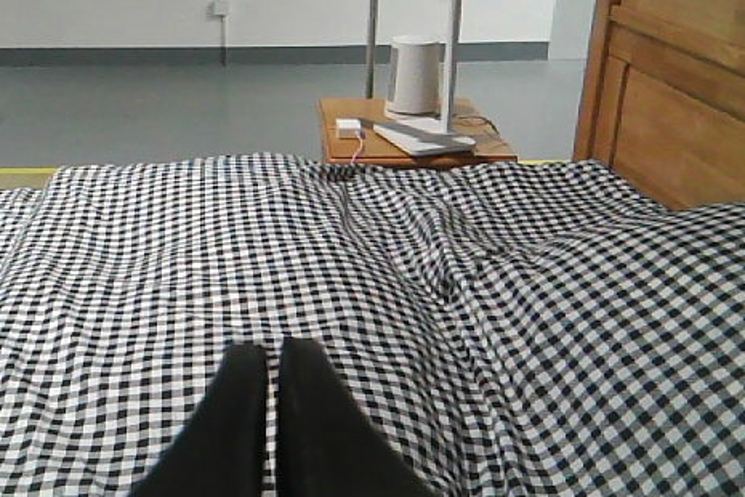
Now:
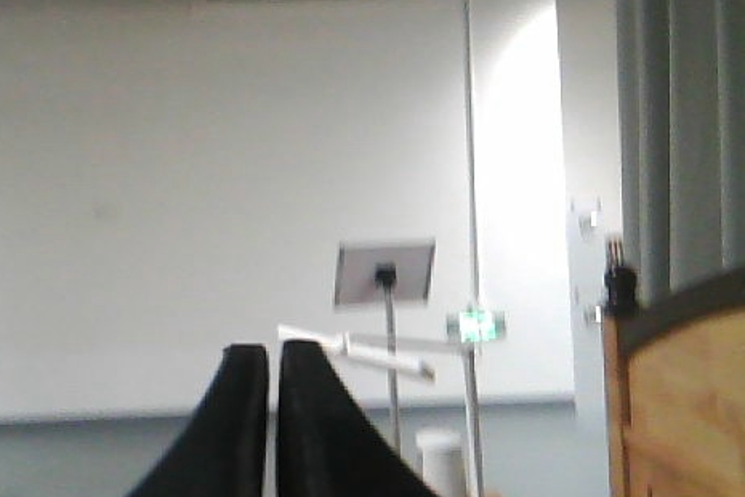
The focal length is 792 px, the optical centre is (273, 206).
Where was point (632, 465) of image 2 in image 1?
[611, 48]
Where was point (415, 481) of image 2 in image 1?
on the gripper
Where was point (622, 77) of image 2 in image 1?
out of view
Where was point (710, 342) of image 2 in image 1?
out of view
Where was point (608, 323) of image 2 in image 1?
out of view
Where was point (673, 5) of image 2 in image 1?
out of view
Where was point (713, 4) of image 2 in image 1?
out of view
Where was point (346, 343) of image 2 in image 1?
out of view
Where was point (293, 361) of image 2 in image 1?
on the gripper
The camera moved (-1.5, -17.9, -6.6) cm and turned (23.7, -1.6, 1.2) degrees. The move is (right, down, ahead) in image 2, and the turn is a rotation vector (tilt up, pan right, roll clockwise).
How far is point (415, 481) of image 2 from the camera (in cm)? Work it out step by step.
Same point in image 1: it moves with the camera, so can't triangulate
Depth by eye: about 8.0 cm
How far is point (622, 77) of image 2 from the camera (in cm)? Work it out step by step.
Same point in image 1: out of view, so can't triangulate
Depth by eye: about 181.1 cm
